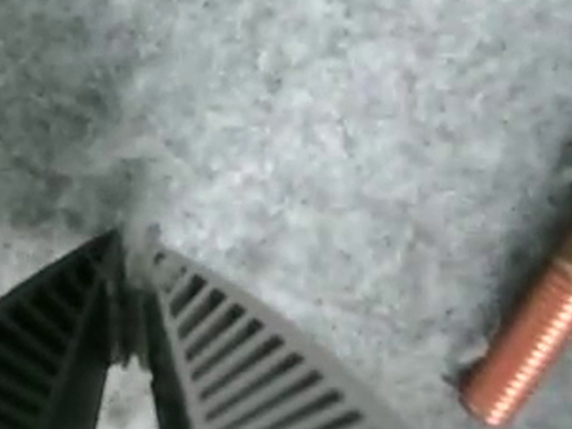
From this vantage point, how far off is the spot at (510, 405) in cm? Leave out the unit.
15.1

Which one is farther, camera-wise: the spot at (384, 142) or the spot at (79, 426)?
spot at (384, 142)

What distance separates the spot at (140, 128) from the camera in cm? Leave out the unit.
13.5

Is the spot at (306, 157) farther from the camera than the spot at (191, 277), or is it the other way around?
spot at (306, 157)

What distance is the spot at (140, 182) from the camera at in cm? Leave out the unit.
13.7

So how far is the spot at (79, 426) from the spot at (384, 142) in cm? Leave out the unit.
6.6

